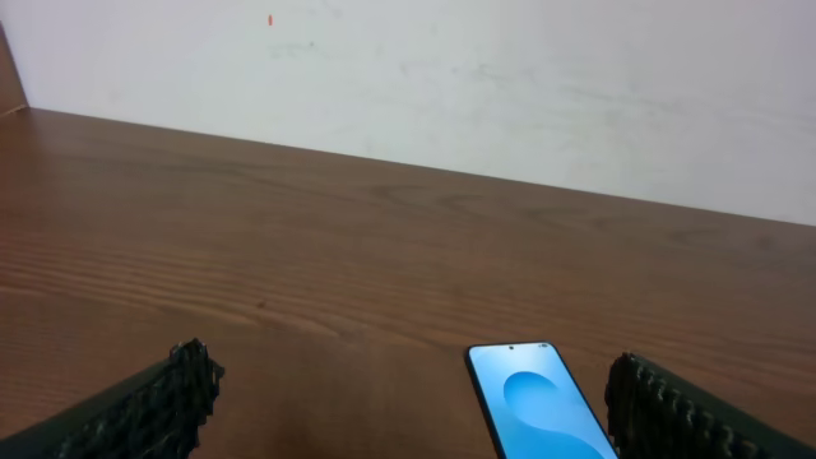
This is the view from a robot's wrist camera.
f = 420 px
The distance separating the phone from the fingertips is 21.6 centimeters.
